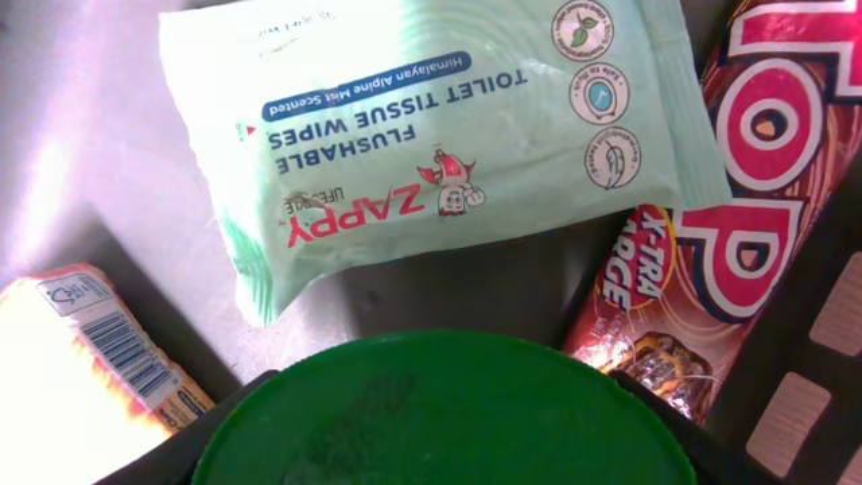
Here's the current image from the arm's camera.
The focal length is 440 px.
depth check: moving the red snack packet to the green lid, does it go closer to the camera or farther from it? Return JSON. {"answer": "closer"}
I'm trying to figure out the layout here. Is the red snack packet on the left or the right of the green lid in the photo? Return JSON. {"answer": "right"}
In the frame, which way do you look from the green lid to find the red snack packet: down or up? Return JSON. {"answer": "up"}
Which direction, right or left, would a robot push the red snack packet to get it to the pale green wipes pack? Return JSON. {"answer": "left"}
